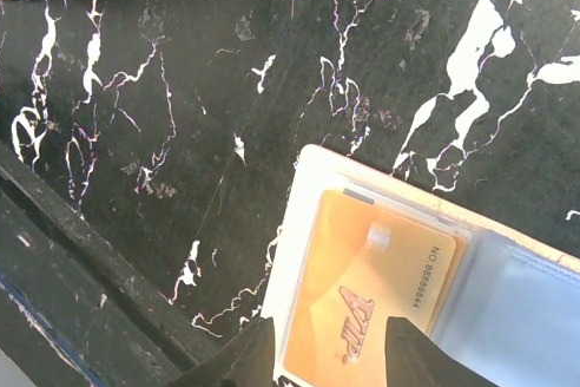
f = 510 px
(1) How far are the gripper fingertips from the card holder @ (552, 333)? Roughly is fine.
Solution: 82 mm
